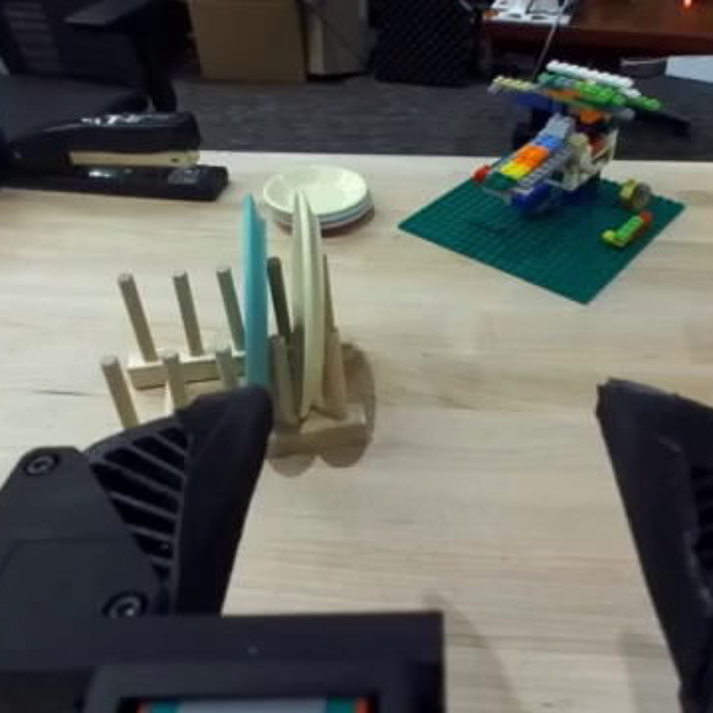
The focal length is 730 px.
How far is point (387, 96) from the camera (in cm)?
312.7
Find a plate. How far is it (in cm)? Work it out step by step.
Position in the image: (335, 189)
Endpoints: (264, 192), (367, 192)
Size in pixels = 367 - 264 = 103 px
Physical size ≈ 8.0 cm
Distance = focal length · physical size / size in pixels = 730 · 8.0 / 103 = 56.7 cm
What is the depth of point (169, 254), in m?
0.526
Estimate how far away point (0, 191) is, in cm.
60.1
